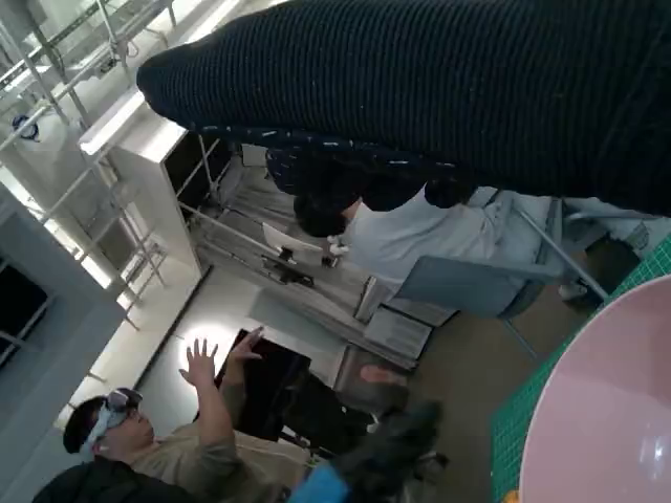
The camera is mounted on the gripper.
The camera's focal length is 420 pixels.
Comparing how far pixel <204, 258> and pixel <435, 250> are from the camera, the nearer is pixel <435, 250>.
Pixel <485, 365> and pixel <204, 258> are 2.97 metres apart.
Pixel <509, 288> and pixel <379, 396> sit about 2.76 metres from each other.
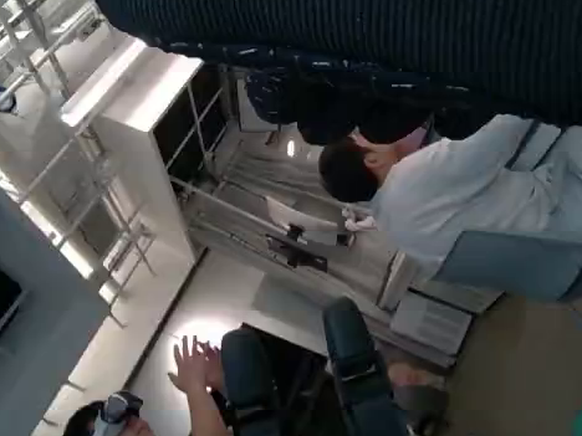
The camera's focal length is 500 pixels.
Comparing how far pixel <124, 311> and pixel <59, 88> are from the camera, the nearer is pixel <59, 88>.
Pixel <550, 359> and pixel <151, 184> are 2.75 metres apart.
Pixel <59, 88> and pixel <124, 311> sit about 2.13 metres from each other.
